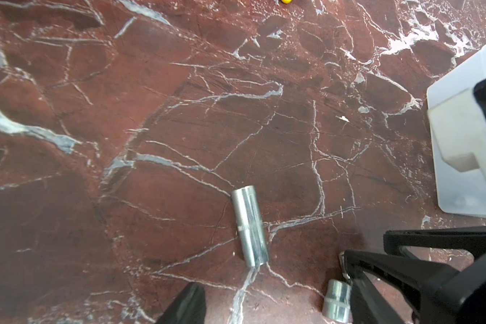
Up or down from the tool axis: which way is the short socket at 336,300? Down.
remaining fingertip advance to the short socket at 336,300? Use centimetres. 4.5 centimetres.
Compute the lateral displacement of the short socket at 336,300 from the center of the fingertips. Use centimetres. Right 4.1 centimetres.
